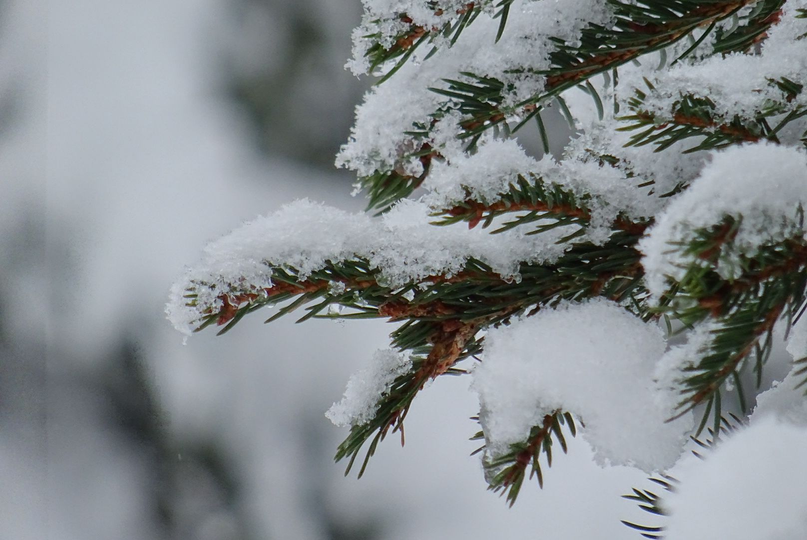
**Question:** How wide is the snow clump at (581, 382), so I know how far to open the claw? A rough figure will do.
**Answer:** 3 in

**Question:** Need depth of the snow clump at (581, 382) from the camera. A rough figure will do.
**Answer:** 10 in

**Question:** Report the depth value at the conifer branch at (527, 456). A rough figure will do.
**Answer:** 10 in

